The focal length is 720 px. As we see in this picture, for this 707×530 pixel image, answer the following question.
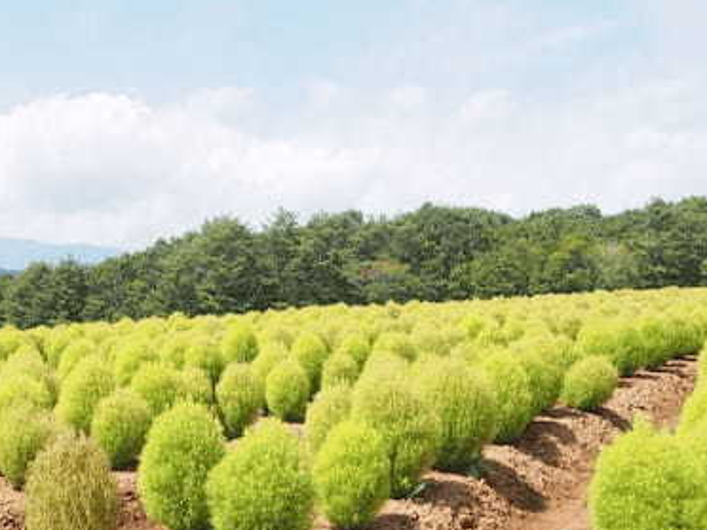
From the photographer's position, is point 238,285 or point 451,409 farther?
point 238,285

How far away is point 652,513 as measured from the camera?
5541 mm

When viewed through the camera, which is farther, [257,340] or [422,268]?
[422,268]

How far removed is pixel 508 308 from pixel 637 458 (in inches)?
756

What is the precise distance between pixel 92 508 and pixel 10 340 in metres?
13.2

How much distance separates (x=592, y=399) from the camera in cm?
1230

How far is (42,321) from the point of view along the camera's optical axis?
6181cm

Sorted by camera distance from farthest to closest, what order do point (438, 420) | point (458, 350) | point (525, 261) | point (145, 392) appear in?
point (525, 261)
point (458, 350)
point (145, 392)
point (438, 420)

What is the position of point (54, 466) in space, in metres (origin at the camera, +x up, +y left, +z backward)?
(-1.83, 2.71, -6.42)

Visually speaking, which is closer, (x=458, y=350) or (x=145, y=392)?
(x=145, y=392)

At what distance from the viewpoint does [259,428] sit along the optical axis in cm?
649

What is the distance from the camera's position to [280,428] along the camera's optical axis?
21.2ft

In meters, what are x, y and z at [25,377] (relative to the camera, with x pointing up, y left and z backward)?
(-1.65, 4.80, -10.45)

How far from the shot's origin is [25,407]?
9.22 meters

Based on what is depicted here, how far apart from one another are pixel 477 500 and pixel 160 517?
3.64 metres

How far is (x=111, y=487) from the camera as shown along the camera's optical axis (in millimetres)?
6628

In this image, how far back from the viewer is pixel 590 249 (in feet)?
245

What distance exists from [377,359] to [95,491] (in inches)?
214

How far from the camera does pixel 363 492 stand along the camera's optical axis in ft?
22.6

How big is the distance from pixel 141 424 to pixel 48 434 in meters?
1.18

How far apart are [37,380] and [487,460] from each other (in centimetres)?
709

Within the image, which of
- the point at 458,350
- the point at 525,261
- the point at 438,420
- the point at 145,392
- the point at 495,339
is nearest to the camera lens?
the point at 438,420

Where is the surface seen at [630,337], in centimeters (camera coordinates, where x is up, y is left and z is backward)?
(-157, -595, -1546)
